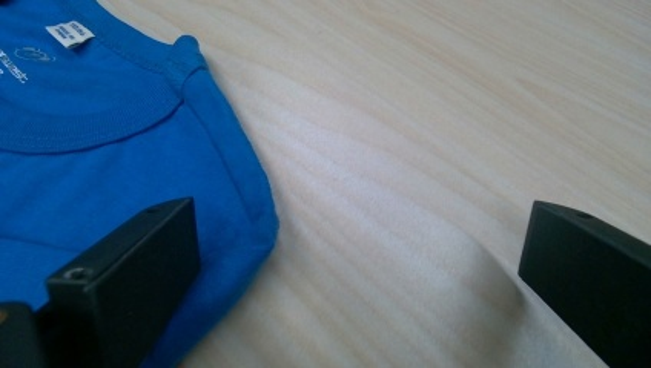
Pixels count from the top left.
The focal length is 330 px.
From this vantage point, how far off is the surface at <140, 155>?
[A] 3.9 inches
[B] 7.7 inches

A

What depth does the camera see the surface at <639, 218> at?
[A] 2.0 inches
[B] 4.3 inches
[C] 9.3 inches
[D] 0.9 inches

B

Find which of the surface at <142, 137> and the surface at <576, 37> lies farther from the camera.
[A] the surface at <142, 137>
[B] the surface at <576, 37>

B

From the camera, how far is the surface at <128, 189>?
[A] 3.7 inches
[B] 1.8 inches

A

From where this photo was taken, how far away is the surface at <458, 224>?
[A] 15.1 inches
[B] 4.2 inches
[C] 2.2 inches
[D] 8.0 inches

B

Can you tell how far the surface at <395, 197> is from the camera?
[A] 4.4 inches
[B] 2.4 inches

A

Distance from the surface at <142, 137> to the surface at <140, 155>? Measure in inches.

0.3 inches

